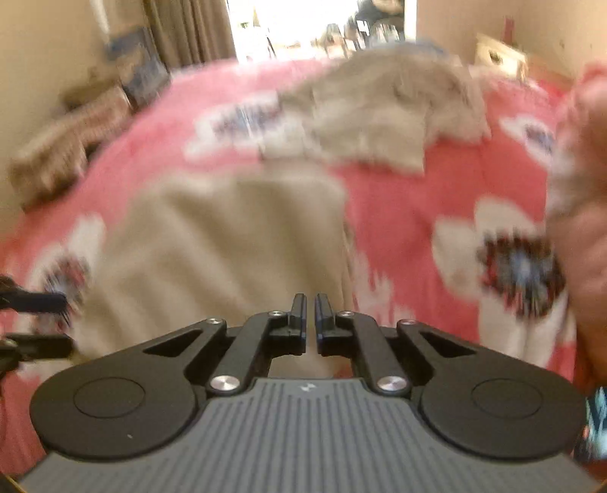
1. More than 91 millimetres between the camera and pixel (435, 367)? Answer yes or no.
no
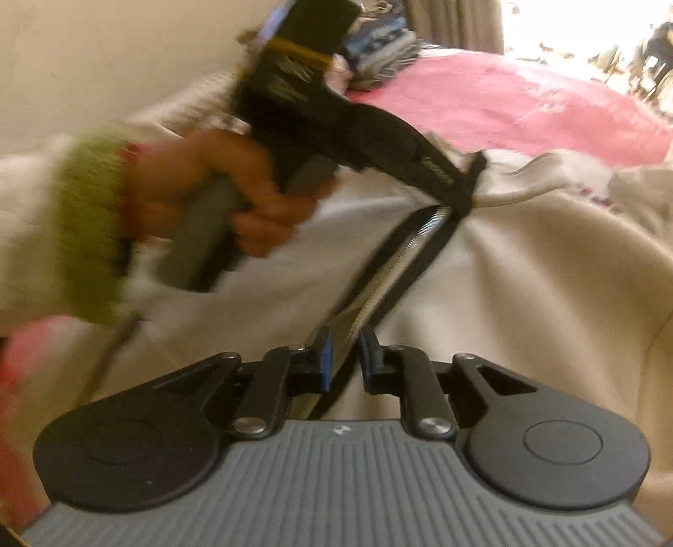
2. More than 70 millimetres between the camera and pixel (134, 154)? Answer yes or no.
yes
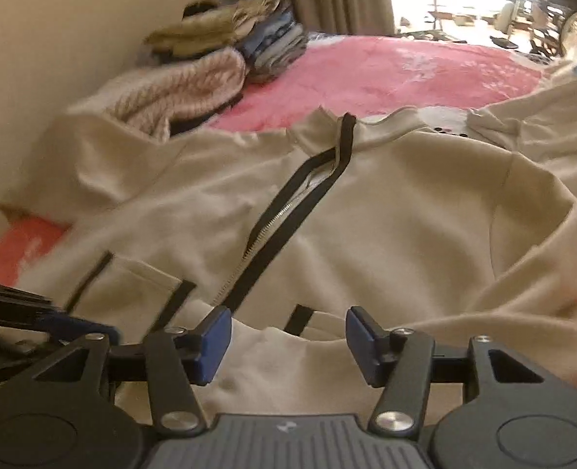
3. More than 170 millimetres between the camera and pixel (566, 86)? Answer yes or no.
yes
